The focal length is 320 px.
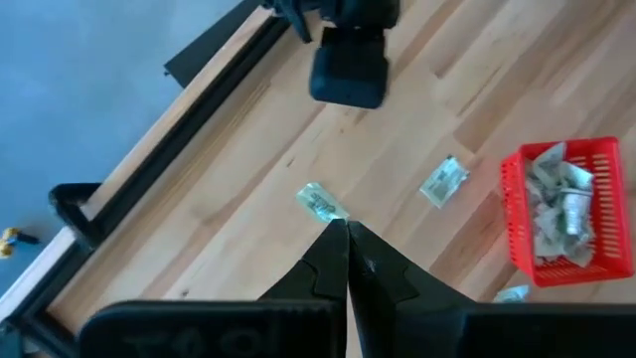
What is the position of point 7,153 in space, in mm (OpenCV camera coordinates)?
(-1171, -107, 1193)

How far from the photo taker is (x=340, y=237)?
0.09 m

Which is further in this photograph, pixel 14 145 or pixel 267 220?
pixel 14 145

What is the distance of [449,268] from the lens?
0.39 m

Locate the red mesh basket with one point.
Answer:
[566, 215]

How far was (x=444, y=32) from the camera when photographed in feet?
1.31

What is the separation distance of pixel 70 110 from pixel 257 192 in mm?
1228

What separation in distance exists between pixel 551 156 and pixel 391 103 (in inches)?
7.37

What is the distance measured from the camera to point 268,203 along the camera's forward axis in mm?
385

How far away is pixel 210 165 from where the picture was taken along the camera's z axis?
0.38 meters

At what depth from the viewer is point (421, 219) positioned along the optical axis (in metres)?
0.39

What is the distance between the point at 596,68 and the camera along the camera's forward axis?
409mm

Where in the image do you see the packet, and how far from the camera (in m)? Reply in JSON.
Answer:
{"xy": [320, 202], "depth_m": 0.388}

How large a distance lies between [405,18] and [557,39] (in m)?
0.20

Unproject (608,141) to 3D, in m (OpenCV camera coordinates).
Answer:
(0.320, -0.045, 0.353)

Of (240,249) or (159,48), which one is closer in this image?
(240,249)

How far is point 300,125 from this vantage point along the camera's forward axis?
0.39 metres

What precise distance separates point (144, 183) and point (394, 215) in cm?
29.8
